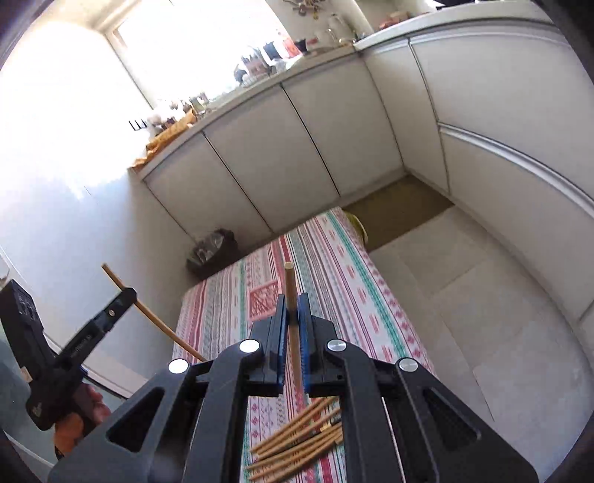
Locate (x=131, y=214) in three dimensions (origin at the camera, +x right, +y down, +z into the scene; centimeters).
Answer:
(-68.5, -13.2, 79.1)

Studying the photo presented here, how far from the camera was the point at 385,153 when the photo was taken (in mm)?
1035

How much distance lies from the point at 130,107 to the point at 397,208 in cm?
168.5

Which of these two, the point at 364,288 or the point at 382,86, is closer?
the point at 364,288

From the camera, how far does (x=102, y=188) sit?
656mm

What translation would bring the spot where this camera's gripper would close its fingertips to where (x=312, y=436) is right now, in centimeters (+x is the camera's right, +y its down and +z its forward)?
(2.9, 26.5, 14.0)

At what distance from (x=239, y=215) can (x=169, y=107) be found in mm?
989

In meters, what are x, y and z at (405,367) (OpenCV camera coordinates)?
(0.038, 0.041, 0.062)

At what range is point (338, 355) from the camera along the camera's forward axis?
0.071 meters

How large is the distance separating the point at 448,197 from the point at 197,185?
1.179 metres

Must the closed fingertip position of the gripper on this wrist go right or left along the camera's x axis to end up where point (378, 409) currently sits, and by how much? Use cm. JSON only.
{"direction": "right", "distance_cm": 2.1}

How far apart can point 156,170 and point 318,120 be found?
79.8 cm

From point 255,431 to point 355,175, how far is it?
3.654ft

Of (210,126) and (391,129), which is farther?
(391,129)

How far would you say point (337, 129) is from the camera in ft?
3.097

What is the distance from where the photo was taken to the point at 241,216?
1.131 m

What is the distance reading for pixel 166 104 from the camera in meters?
1.182

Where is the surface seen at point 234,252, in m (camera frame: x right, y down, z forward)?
(-0.268, 0.029, 1.027)

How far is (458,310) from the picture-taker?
55.3cm

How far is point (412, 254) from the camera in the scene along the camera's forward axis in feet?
2.611

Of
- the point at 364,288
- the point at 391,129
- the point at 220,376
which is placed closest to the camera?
the point at 220,376

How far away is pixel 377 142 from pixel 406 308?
790 millimetres

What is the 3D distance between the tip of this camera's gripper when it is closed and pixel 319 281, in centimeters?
39.5

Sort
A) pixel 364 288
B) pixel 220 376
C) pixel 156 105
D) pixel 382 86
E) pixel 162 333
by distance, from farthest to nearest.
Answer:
pixel 156 105
pixel 382 86
pixel 162 333
pixel 364 288
pixel 220 376

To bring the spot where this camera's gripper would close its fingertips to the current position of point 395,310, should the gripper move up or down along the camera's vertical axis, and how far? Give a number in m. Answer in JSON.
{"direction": "down", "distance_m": 0.079}

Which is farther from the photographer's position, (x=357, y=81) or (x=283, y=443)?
(x=357, y=81)

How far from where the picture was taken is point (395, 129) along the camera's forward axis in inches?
36.81
